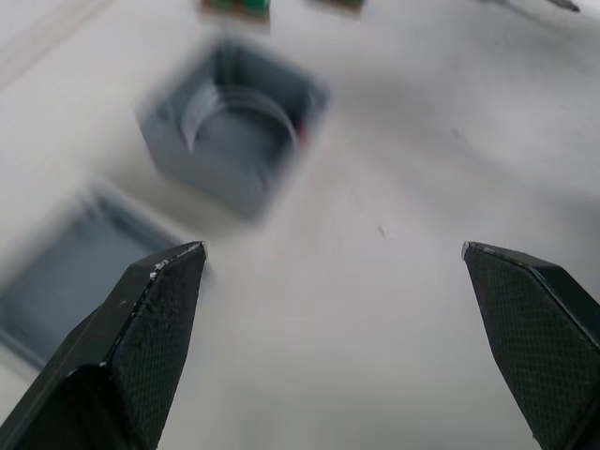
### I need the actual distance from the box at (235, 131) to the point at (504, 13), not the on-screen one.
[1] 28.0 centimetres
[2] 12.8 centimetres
[1] 28.0 centimetres

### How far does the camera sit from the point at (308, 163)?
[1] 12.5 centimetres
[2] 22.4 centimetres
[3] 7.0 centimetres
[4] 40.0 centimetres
[2] 22.4 centimetres

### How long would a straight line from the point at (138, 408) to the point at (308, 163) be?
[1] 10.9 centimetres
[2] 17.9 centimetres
[2] 17.9 centimetres

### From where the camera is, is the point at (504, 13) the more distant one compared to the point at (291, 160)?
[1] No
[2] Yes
[2] Yes

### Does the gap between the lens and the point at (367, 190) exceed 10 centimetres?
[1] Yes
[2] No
[1] Yes

